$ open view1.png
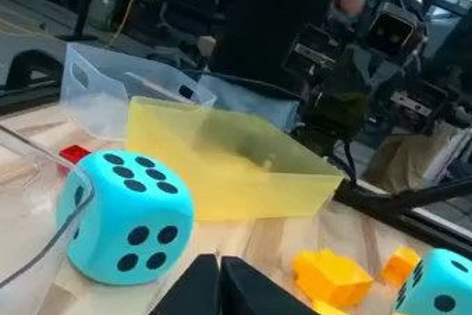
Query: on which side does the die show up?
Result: left
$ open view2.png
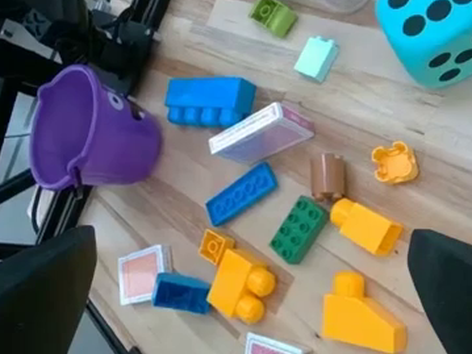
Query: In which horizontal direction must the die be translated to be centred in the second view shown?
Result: left
